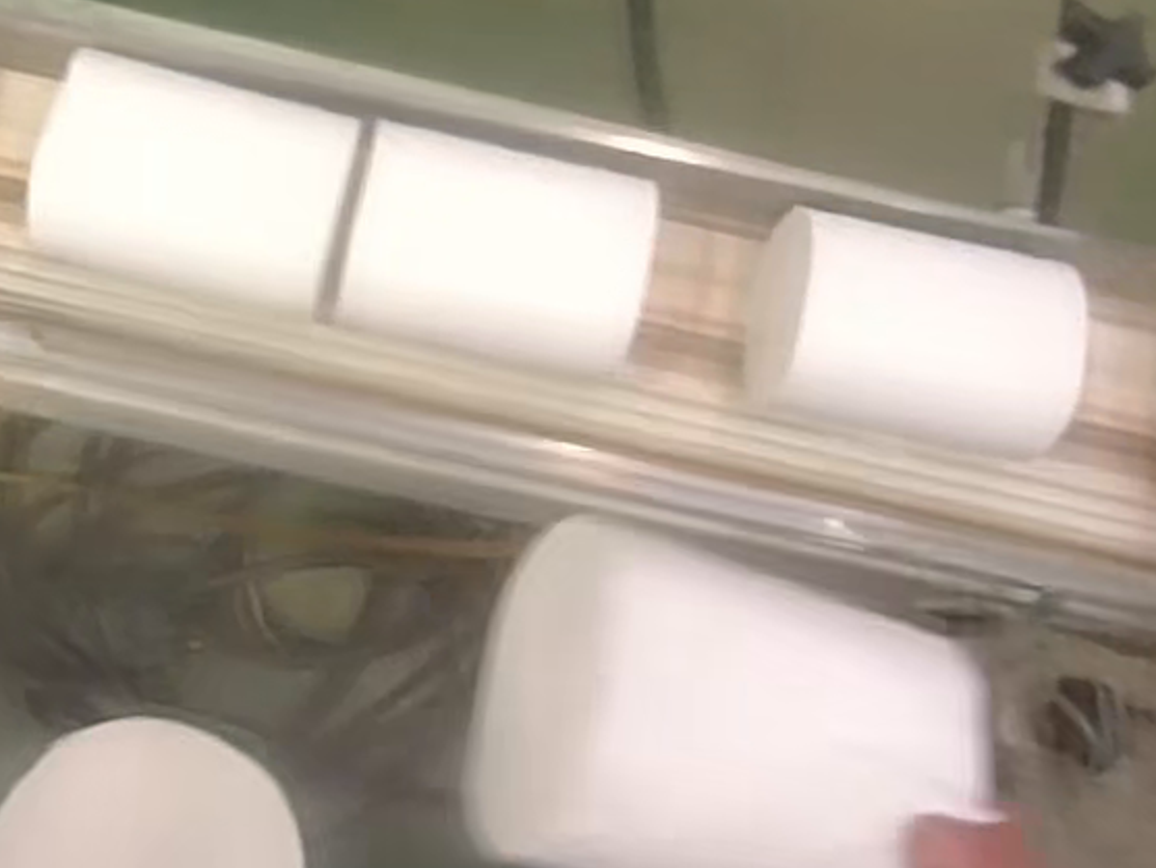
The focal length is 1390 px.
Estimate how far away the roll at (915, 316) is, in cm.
64.9
